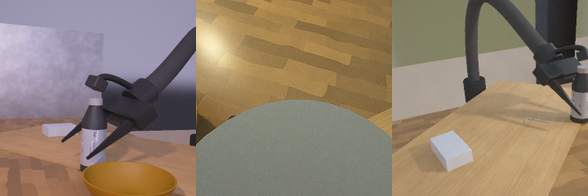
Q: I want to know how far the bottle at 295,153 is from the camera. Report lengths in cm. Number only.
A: 1.6
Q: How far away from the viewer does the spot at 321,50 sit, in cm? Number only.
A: 22.3
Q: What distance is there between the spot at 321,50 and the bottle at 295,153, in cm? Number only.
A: 22.7
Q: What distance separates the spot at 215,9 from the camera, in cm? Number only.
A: 23.9
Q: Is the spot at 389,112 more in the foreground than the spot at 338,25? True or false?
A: True
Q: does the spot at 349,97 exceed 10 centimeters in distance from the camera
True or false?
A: True
